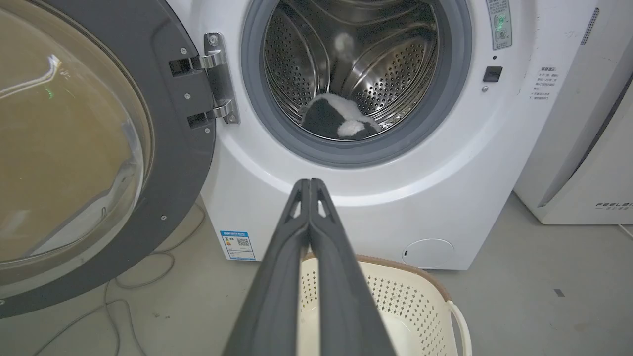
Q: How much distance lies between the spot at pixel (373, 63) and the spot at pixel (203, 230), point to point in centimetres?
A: Just about 74.3 cm.
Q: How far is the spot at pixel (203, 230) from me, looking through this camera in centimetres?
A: 77.5 cm, roughly.
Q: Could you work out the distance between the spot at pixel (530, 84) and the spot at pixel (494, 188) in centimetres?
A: Roughly 18.8 cm in a straight line.
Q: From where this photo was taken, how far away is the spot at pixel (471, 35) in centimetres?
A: Maybe 32.1 cm.
